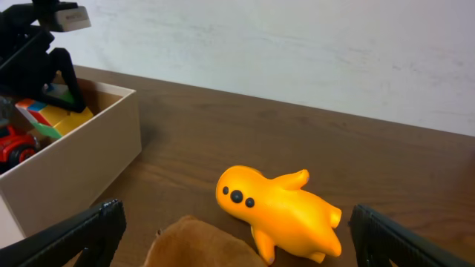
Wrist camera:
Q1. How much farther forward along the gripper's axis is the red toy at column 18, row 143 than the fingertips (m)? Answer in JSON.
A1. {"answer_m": 0.196}

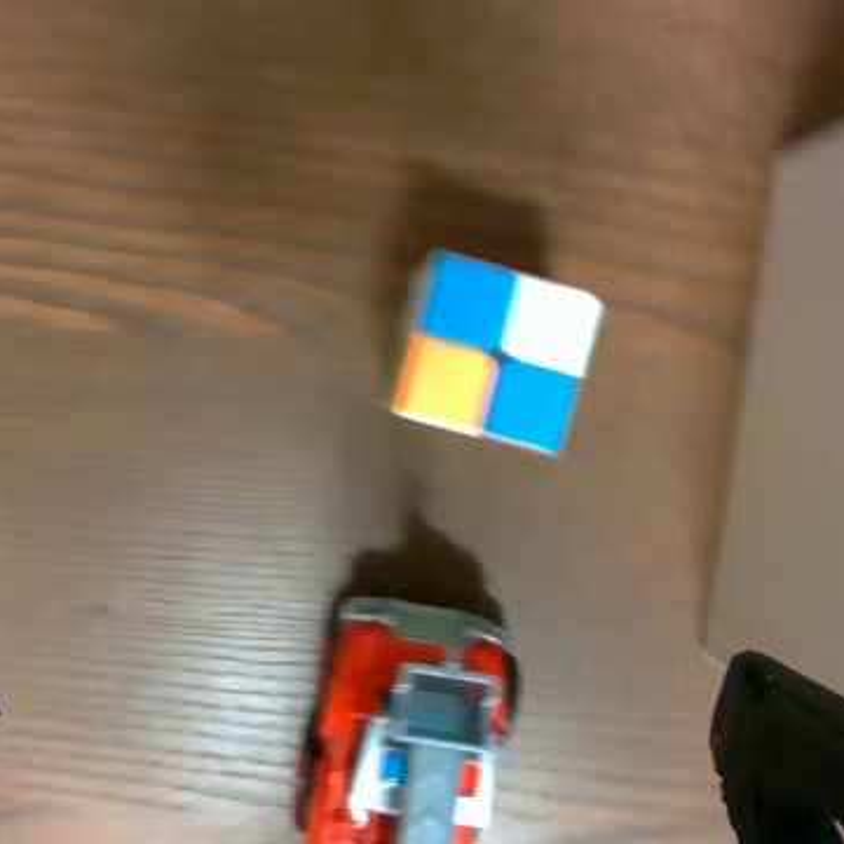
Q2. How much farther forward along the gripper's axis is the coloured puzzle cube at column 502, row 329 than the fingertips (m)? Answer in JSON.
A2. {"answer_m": 0.145}

